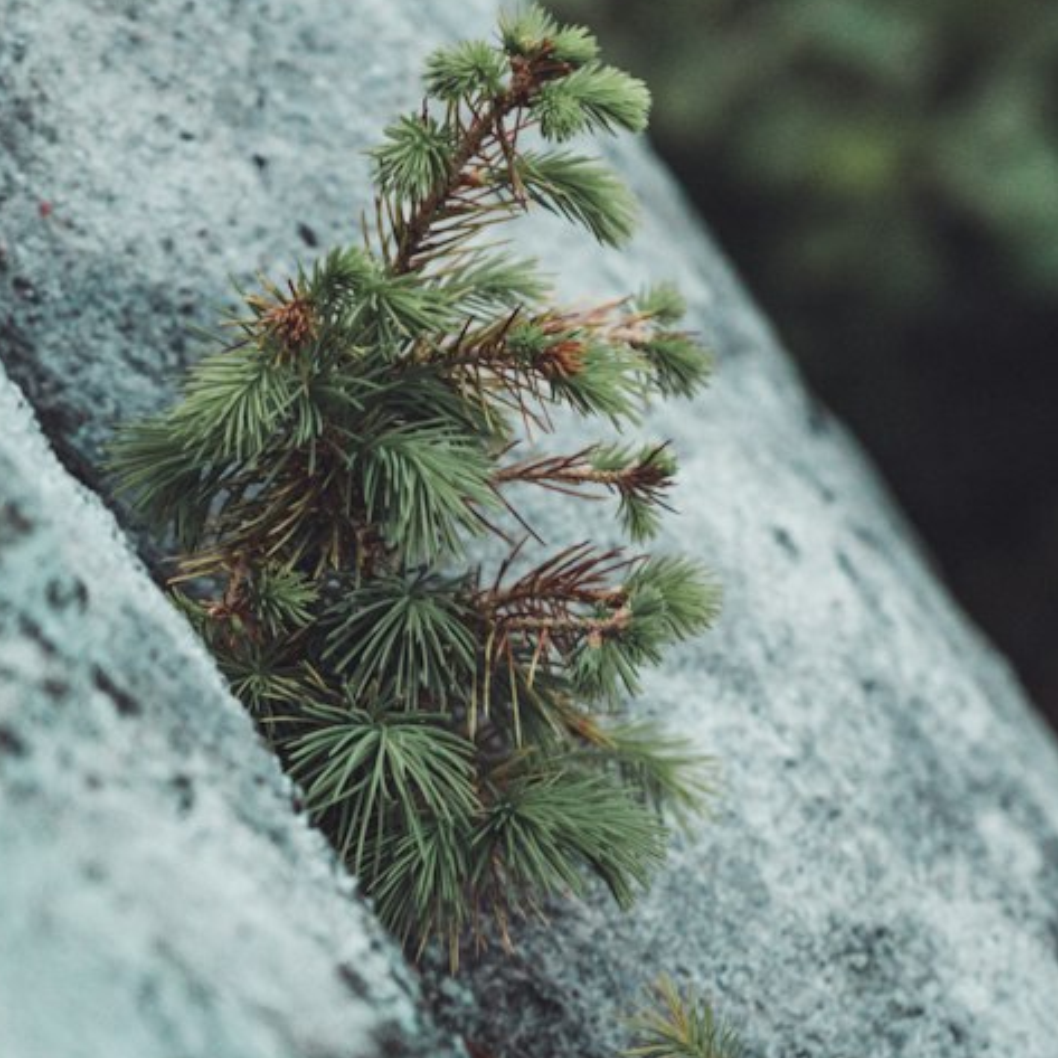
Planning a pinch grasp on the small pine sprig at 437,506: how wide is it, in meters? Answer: 0.091 m.
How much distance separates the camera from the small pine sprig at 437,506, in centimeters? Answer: 37.3 cm.
